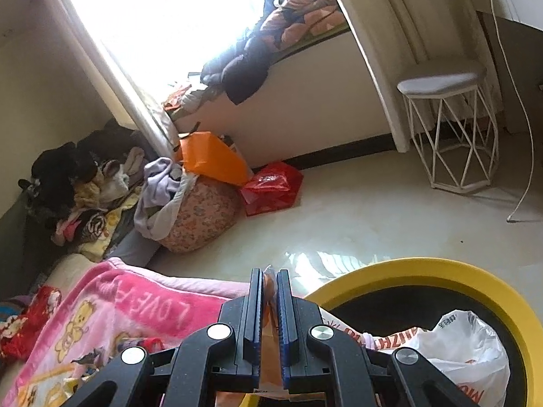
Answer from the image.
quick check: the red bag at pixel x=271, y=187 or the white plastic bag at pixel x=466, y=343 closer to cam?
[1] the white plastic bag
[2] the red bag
1
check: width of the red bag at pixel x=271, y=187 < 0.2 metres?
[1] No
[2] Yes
1
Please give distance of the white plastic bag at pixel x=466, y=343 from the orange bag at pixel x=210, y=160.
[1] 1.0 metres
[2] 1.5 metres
2
